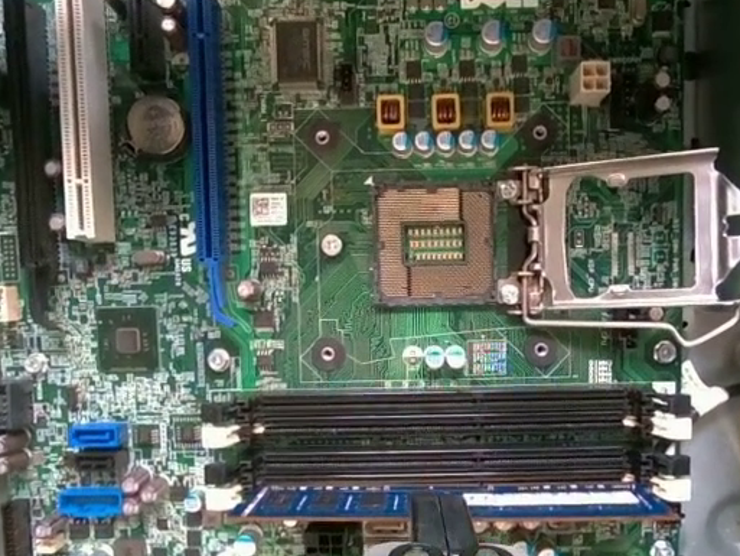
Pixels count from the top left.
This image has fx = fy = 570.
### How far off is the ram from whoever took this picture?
approx. 190 mm

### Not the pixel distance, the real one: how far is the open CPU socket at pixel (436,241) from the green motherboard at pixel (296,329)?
approx. 58 mm

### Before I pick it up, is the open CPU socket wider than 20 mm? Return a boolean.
true

